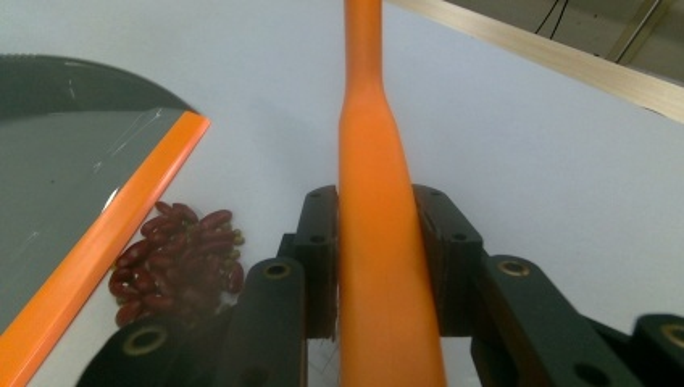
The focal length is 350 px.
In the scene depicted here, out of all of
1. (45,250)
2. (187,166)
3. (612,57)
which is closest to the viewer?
(45,250)

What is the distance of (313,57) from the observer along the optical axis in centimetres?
28.5

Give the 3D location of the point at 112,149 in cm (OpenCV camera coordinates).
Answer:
(-13.6, -2.6, 20.7)

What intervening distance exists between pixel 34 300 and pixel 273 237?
10.2cm

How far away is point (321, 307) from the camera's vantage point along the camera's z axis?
0.077 m

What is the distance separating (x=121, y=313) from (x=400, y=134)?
176mm

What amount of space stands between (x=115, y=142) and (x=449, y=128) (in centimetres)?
21.0

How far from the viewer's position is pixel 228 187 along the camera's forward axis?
193 millimetres

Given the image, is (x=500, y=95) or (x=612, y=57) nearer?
(x=500, y=95)

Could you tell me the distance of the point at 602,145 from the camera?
226 millimetres

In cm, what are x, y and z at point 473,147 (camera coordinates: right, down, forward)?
(8.3, -2.8, 22.1)

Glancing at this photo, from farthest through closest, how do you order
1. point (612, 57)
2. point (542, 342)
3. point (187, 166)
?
point (612, 57) > point (187, 166) > point (542, 342)

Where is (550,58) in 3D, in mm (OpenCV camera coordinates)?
(201, -128, 333)

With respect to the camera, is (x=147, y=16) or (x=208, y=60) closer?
(x=208, y=60)

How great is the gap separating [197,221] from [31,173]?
0.346ft

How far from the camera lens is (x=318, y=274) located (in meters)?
0.077

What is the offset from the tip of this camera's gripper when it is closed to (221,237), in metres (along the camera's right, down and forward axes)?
(-0.066, 0.015, 0.054)

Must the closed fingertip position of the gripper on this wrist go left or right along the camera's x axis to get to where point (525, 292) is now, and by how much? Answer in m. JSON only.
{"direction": "right", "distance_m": 0.023}

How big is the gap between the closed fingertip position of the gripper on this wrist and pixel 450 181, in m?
0.105

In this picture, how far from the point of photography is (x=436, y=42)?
1.004ft

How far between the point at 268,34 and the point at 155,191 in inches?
7.37

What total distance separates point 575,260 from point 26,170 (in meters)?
0.296

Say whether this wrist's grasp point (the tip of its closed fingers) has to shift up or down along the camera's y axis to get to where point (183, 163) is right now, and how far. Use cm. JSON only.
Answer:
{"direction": "up", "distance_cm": 2.3}

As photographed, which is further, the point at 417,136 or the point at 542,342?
the point at 417,136

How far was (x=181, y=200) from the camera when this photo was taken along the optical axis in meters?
0.186

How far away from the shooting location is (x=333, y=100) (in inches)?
9.73

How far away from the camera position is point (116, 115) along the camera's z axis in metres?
0.228
